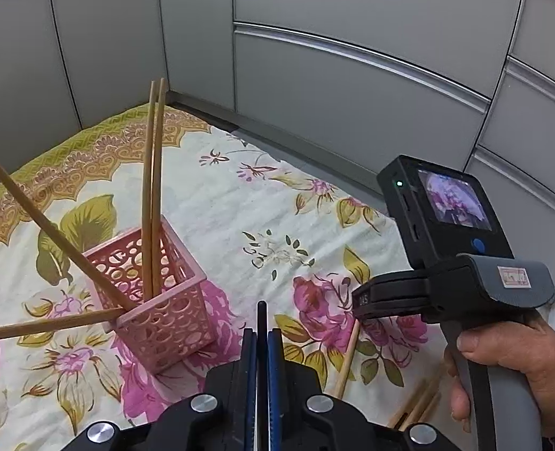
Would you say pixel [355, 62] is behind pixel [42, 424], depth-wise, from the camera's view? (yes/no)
Yes.
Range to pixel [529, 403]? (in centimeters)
About 12 cm.
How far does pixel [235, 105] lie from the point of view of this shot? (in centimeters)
About 106 cm.
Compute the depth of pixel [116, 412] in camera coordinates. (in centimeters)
About 22 cm.
